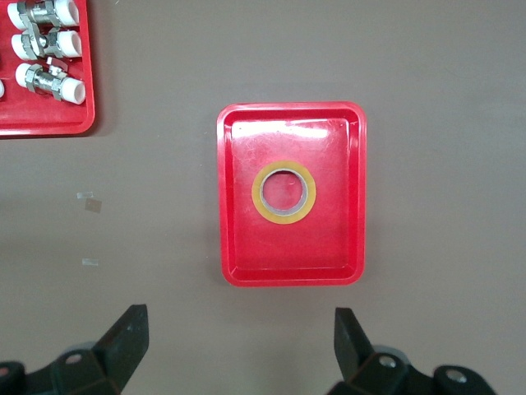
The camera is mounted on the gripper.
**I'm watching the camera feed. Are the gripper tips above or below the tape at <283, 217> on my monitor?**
Below.

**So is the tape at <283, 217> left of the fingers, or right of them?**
Right.

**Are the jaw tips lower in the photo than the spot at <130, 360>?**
No.

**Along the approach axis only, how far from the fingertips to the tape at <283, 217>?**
416 millimeters.

